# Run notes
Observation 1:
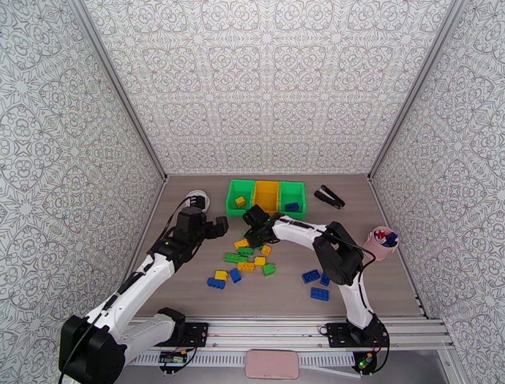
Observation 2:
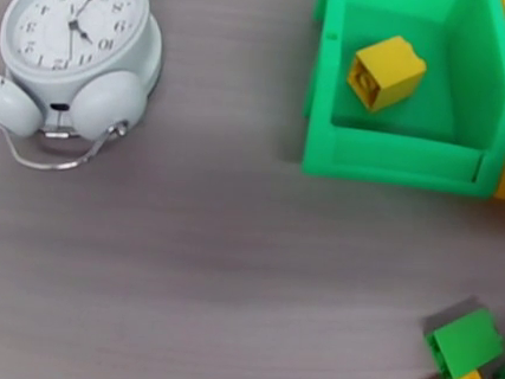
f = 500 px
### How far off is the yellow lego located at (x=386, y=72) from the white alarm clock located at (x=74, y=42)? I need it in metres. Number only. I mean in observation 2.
0.198

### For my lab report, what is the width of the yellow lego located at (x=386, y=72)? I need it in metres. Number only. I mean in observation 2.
0.049

